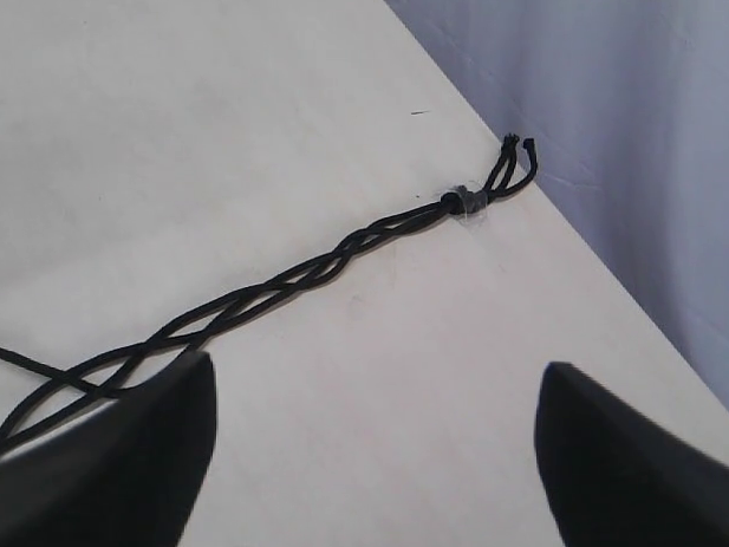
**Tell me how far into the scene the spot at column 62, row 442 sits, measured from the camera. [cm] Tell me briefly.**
That's 8.1 centimeters.

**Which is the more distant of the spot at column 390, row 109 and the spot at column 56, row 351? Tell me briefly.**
The spot at column 390, row 109 lies farther out.

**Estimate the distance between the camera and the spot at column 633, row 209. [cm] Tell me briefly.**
Roughly 65.0 centimeters.

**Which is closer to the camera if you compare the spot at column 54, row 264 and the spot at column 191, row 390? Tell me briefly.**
The spot at column 191, row 390 sits closer.

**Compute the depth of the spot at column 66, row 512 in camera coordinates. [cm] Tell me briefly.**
It's 6.5 centimeters away.

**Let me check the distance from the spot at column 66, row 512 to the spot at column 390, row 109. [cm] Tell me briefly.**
Close to 59.0 centimeters.

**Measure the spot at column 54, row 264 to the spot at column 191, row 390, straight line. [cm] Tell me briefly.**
approx 36.4 centimeters

